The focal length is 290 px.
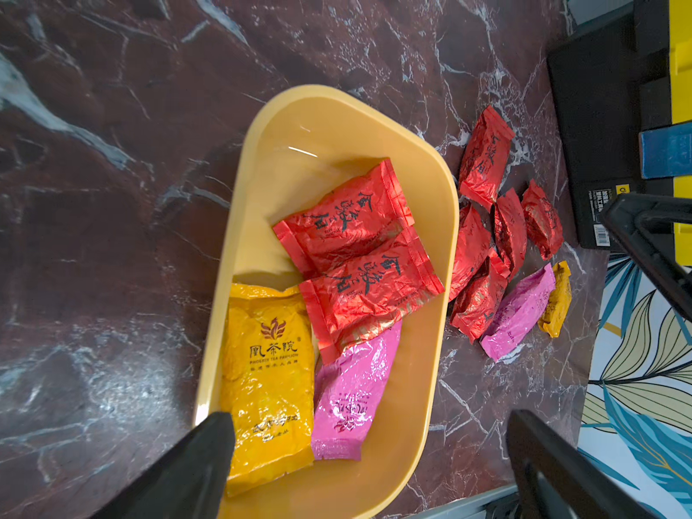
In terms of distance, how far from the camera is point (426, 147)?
202mm

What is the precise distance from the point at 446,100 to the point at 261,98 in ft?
0.655

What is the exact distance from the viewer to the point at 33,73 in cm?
15.1

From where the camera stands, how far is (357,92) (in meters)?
0.245

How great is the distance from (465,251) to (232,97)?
242mm

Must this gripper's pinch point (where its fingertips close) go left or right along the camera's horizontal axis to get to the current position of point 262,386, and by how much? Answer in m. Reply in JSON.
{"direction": "left", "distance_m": 0.058}

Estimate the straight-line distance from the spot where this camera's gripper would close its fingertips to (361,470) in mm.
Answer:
168

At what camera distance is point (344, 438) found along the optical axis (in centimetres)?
22.5

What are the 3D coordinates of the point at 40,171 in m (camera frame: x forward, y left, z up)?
(0.155, 0.149, 0.041)

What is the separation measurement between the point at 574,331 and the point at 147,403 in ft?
2.198

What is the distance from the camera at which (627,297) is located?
2.028 ft

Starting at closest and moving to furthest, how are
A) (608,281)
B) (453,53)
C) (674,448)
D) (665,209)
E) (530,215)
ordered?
(665,209)
(453,53)
(530,215)
(674,448)
(608,281)

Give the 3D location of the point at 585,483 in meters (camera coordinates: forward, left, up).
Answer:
(0.060, -0.053, -0.046)

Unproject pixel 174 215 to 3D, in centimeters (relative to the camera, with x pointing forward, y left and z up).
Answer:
(18.5, 10.2, 2.5)

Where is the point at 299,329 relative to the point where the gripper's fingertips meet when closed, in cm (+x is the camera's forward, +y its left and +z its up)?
(10.4, 3.8, 0.6)

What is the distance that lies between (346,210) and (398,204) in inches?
1.98

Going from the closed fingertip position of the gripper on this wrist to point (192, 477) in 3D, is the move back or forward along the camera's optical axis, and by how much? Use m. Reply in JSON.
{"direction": "back", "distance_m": 0.017}

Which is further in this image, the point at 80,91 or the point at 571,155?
the point at 571,155

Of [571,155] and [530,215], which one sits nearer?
[530,215]

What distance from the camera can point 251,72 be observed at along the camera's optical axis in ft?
0.660

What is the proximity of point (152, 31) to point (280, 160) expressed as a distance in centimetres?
9.2

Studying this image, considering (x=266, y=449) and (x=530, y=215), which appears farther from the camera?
(x=530, y=215)

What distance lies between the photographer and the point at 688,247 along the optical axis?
0.382 meters

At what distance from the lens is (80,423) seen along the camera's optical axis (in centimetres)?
16.9

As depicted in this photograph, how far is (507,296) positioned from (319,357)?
0.280 metres

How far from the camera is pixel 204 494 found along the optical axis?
85mm

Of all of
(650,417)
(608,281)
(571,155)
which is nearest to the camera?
(571,155)
